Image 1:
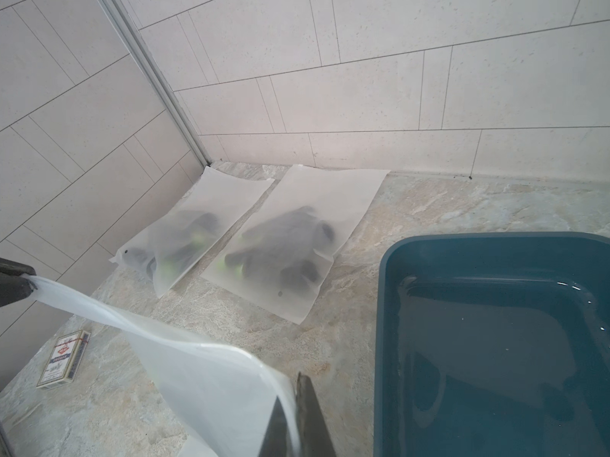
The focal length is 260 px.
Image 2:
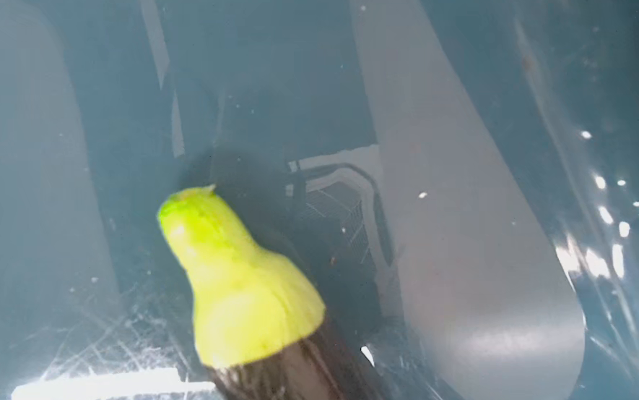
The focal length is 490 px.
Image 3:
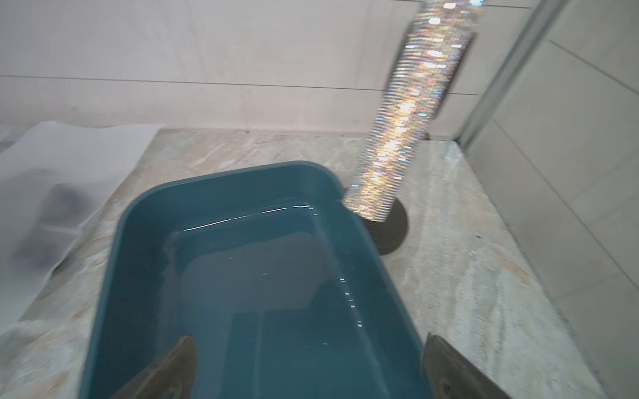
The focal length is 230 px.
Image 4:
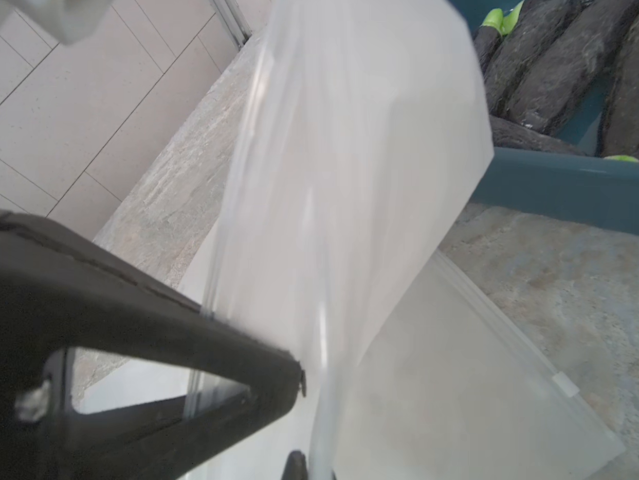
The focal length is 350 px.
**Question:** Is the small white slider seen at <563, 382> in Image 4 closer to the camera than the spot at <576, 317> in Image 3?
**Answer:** yes

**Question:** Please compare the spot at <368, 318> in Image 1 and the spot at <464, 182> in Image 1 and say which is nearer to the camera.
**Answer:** the spot at <368, 318> in Image 1

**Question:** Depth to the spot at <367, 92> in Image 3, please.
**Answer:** 450 millimeters

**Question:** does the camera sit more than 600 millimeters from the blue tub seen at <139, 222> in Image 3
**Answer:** no

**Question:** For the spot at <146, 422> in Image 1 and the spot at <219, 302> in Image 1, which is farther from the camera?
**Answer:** the spot at <219, 302> in Image 1

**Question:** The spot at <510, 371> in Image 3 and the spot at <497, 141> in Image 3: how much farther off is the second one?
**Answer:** 188 millimeters

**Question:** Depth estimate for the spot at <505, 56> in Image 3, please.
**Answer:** 418 millimeters

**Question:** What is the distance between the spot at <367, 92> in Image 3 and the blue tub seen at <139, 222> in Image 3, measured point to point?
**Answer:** 411 millimeters

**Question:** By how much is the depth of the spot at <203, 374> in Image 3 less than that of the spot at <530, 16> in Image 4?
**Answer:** 76 millimeters

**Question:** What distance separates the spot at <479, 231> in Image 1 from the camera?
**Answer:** 412 millimeters

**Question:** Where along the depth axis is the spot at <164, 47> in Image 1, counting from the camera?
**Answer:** 628 millimeters

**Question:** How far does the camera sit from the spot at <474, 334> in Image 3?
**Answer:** 266 millimeters

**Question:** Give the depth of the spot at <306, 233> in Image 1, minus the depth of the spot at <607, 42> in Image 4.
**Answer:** 233 millimeters

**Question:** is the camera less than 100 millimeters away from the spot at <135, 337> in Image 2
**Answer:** no

